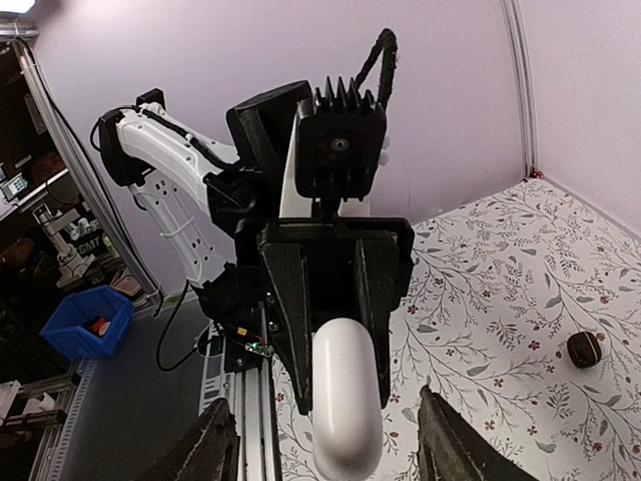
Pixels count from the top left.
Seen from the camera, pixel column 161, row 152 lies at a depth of 349 mm.
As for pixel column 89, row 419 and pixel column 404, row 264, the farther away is pixel column 89, row 419.
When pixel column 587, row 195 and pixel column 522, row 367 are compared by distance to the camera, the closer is pixel column 522, row 367.
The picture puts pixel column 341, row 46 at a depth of 595 mm.
